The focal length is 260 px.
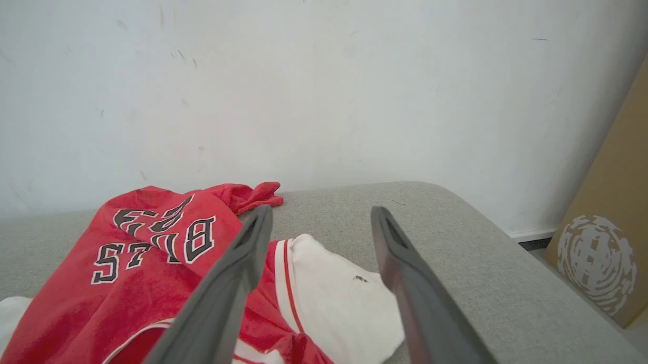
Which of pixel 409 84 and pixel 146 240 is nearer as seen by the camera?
pixel 146 240

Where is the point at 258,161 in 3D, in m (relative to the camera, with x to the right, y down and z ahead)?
(-0.134, -0.041, 0.527)

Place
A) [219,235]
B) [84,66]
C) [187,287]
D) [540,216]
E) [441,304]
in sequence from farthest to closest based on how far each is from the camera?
1. [540,216]
2. [84,66]
3. [219,235]
4. [187,287]
5. [441,304]

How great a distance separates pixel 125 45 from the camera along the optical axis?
1.311 feet

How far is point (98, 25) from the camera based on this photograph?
0.381 metres

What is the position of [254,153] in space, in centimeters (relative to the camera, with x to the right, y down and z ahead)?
(-13.8, -5.8, 51.7)

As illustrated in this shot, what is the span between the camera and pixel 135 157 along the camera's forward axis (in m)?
0.489

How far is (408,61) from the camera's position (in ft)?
1.544

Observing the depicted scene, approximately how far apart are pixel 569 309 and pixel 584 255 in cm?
54.8

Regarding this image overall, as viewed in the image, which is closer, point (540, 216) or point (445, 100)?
point (445, 100)

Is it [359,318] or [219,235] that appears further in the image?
[219,235]

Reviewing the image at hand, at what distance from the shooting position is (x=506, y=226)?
71.0cm

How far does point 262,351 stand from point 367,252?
0.151 m

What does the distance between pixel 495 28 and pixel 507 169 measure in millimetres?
319

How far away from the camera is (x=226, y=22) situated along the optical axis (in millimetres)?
405

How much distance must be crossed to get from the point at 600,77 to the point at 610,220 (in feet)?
1.026

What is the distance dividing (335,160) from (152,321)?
41.7cm

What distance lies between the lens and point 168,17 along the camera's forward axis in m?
0.390

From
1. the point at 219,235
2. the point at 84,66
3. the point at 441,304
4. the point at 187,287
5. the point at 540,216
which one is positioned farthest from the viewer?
the point at 540,216

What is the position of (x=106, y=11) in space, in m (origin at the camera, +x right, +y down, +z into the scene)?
(-0.330, -0.259, 0.375)

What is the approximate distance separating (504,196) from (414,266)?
2.367 ft

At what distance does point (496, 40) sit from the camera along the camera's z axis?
471mm

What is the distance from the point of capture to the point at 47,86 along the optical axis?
0.410 meters
